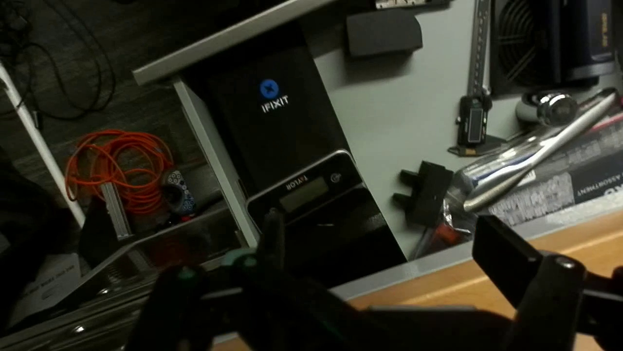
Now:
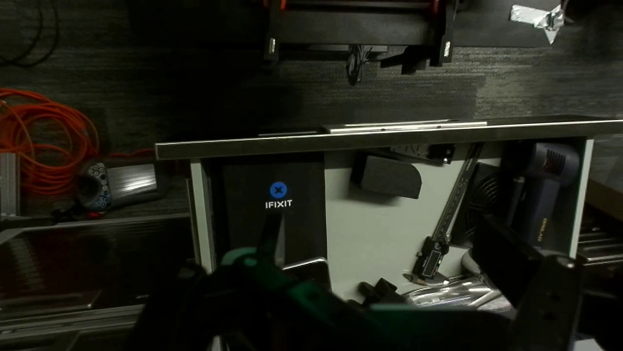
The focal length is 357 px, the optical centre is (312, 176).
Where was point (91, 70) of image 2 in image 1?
[147, 94]
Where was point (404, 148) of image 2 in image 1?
[393, 2]
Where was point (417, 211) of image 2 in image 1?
[439, 70]
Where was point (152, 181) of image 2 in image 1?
hidden
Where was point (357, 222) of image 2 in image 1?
[371, 105]
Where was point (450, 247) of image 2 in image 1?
[494, 101]
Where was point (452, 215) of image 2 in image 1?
[482, 61]
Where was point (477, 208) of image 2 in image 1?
[512, 41]
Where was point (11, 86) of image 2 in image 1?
[95, 130]
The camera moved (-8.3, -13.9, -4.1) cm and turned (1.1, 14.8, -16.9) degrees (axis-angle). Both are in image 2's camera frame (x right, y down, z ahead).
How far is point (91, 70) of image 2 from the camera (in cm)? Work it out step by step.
Same point in image 1: (147, 94)
Lens distortion: small
With the camera's turn undone = (147, 94) rotated by (-1.1, -14.8, 16.9) degrees = (58, 22)
Parallax in y = 22 - 70 = -48 px
Pixels from centre = 22 - 176 = -154 px
Depth = (focal length · move down - pixels from centre · move ahead) / parallax = (357 · (-13.9) - (-154) · (-4.1)) / (-48) = (-4962.3 - 631.4) / (-48) = -5593.7 / (-48) = 116.5 cm
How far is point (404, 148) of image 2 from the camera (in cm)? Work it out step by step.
Same point in image 1: (393, 2)
Lens distortion: small
With the camera's turn undone = (393, 2) rotated by (-1.1, -14.8, 16.9) degrees = (344, 33)
Parallax in y = 33 - 148 = -115 px
Pixels from centre = 33 - 176 = -143 px
Depth = (focal length · move down - pixels from centre · move ahead) / parallax = (357 · (-13.9) - (-143) · (-4.1)) / (-115) = (-4962.3 - 586.3) / (-115) = -5548.6 / (-115) = 48.2 cm
